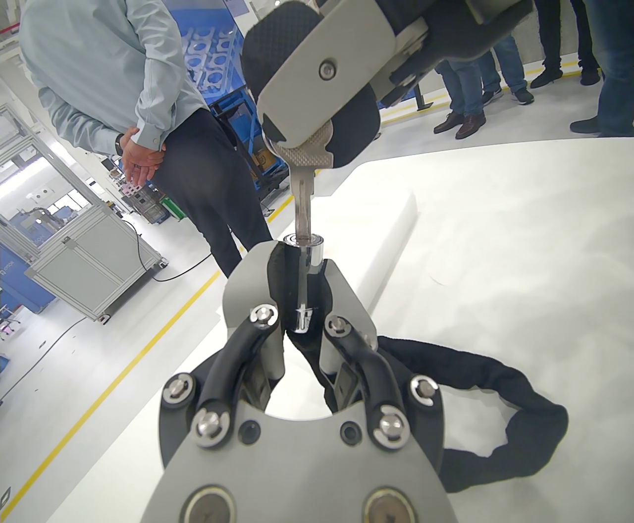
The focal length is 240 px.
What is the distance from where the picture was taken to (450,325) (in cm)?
23.9

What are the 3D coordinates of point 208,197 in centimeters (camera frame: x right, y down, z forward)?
(-36.0, -26.0, 89.0)

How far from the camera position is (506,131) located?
150.5cm

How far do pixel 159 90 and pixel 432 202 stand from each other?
0.71 meters

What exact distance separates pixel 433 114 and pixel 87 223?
376.0cm

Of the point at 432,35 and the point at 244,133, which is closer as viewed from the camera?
the point at 432,35

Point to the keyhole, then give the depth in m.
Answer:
(303,241), 0.112 m

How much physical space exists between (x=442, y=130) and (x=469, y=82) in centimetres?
43.9

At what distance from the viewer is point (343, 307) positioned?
95 millimetres

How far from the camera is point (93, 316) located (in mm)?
2414

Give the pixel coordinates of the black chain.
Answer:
[535, 433]

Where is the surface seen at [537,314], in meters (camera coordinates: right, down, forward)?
(0.220, 0.045, 0.209)

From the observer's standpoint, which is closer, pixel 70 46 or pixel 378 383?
pixel 378 383

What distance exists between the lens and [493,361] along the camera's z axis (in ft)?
0.62

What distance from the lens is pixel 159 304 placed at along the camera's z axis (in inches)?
85.20

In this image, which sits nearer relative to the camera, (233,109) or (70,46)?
(70,46)

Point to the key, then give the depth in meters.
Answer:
[303, 198], 0.103 meters

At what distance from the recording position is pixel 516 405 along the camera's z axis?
171 mm

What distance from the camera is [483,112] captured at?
1.67 metres

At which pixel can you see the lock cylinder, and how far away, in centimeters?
[304,292], 11.5 centimeters

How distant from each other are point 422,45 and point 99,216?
3286 mm
